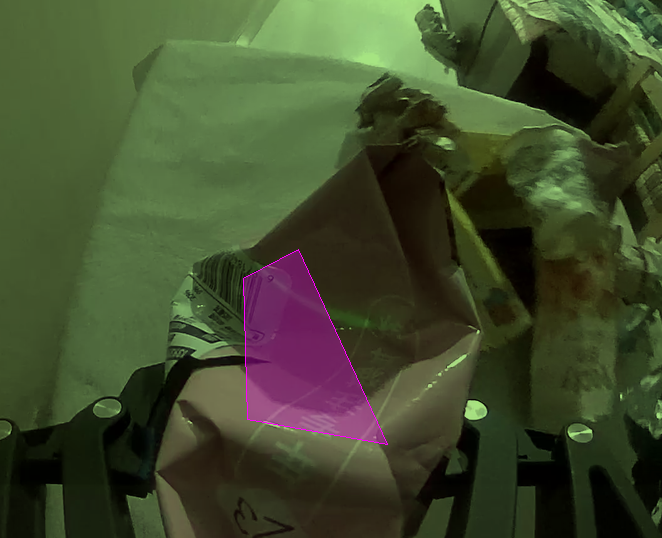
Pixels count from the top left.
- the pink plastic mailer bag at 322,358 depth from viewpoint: 84 mm
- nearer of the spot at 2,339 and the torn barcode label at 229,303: the torn barcode label at 229,303
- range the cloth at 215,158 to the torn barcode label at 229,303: 192 mm
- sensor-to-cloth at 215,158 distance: 253 mm
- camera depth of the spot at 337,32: 1183 mm
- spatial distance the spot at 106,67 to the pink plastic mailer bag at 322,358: 503 mm
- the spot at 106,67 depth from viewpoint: 388 mm
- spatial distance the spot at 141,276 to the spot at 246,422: 167 mm
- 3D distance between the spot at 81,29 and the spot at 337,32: 1096 mm
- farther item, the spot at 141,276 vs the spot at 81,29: the spot at 81,29
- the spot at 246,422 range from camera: 69 mm
